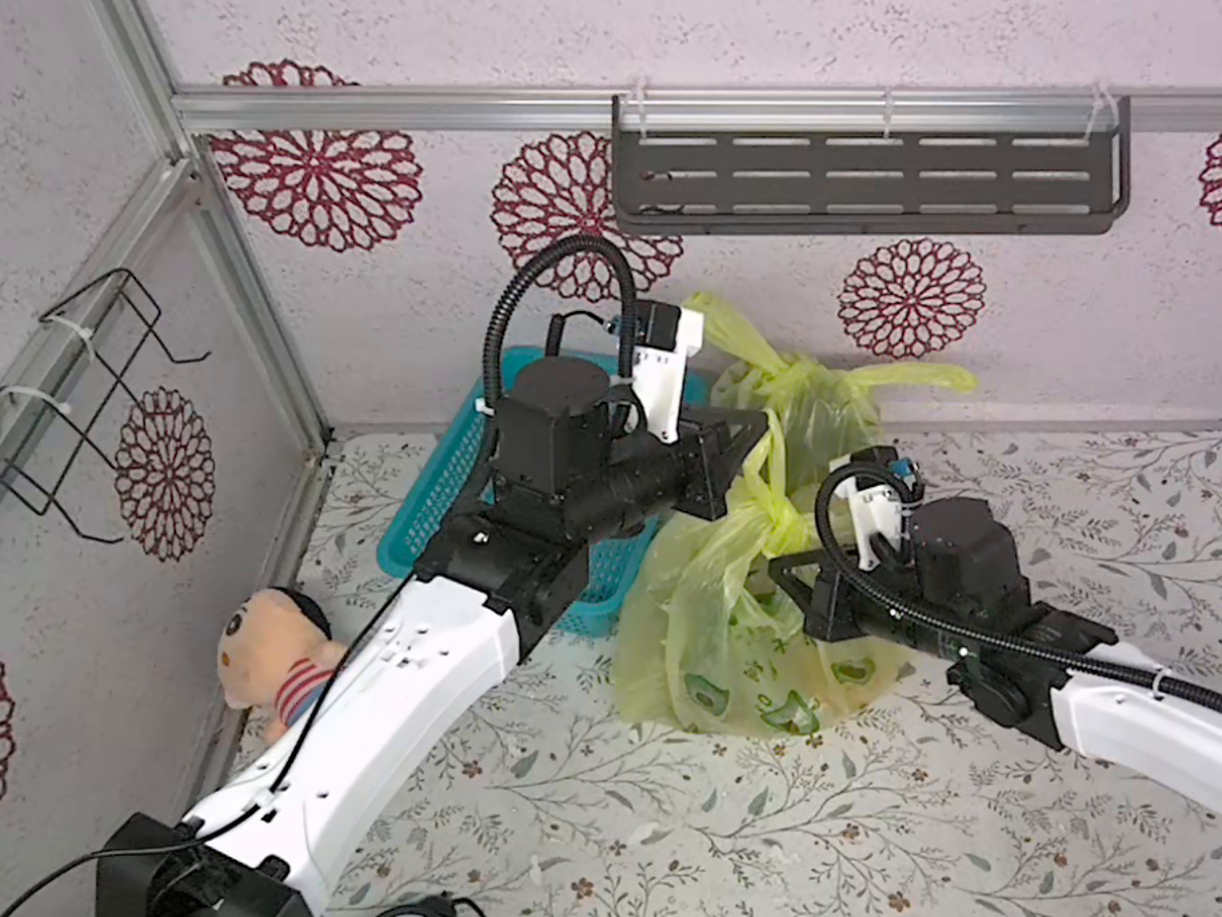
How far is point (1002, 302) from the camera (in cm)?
115.5
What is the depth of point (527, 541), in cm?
58.5
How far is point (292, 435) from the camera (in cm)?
124.5
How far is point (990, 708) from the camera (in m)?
0.645
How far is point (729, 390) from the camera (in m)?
0.991
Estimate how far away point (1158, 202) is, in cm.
105.5
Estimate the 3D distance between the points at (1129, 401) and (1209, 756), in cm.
83.0
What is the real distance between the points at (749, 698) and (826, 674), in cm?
7.4
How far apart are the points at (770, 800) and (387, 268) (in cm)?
70.4
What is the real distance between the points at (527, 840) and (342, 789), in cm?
48.2
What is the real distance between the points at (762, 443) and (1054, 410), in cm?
67.1
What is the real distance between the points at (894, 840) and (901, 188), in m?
0.616
